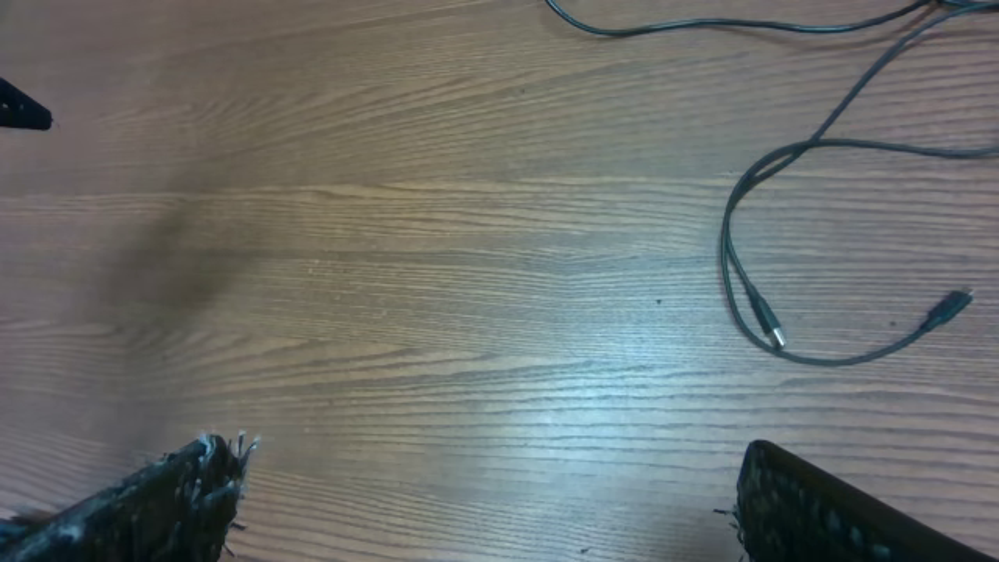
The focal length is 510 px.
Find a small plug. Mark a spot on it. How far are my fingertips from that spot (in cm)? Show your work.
Where the fingertips would meet: pixel (494, 464), depth ≈ 9.5 cm
Small plug: pixel (959, 298), depth ≈ 35.0 cm
Ahead = object depth − fingertip depth = 35.0 − 9.5 = 25.5 cm
Right of the fingertips ≈ 32.4 cm
Down from the fingertips ≈ -2.0 cm
Straight-line distance = √(ahead² + right² + down²) = √(25.5² + 32.4² + (-2.0)²) = 41.3 cm
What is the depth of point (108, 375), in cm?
54.6
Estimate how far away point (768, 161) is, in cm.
41.5
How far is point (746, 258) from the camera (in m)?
0.40
